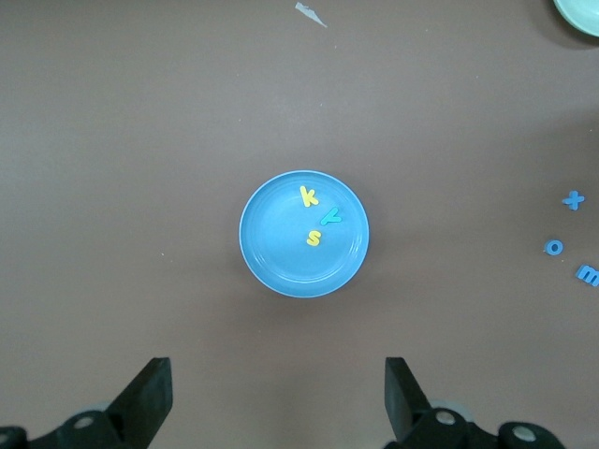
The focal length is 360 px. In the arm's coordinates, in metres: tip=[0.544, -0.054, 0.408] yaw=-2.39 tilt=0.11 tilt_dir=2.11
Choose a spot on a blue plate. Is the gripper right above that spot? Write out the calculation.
Blue plate: pixel (304, 222)
Where the gripper would land: (301, 218)
Offset right in the picture ~ 0.004 m
Offset up in the picture ~ -0.006 m
Picture right, in the arm's axes = (cos(yaw), sin(yaw)) = (cos(-2.39), sin(-2.39)) = (-0.731, -0.683)
Picture up, in the arm's axes = (-sin(yaw), cos(yaw)) = (0.683, -0.731)
Move = offset right * picture right + offset up * picture up = 0.004 * (-0.731, -0.683) + (-0.006) * (0.683, -0.731) = (-0.007, 0.002) m
Goal = tip + move = (0.544, -0.054) + (-0.007, 0.002) = (0.537, -0.052) m
Length of the move = sqrt((-0.007)**2 + 0.002**2) = 0.007 m
Lined up (within 0.02 m)? 0.007 < 0.02, so yes
